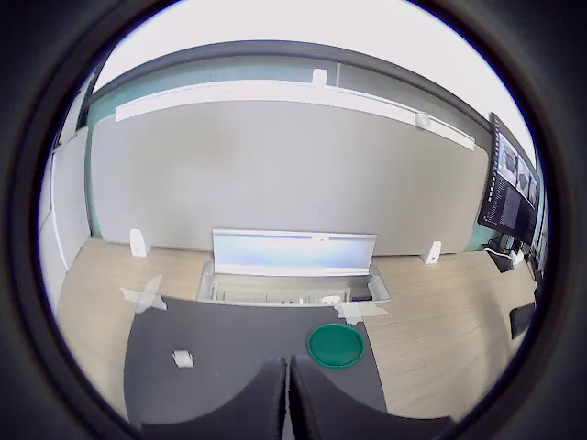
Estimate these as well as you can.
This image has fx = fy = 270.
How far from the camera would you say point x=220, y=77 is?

36.0 cm

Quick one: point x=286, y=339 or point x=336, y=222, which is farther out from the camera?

point x=336, y=222

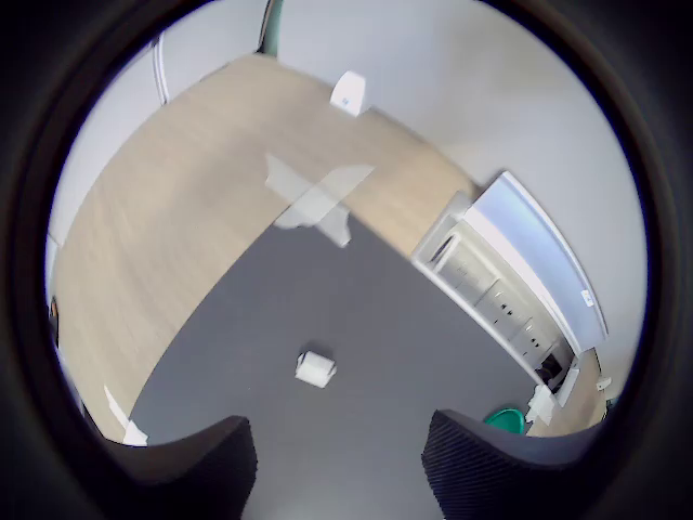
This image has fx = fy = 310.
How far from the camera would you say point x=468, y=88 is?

20.5 cm

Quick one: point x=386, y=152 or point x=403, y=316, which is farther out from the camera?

point x=386, y=152

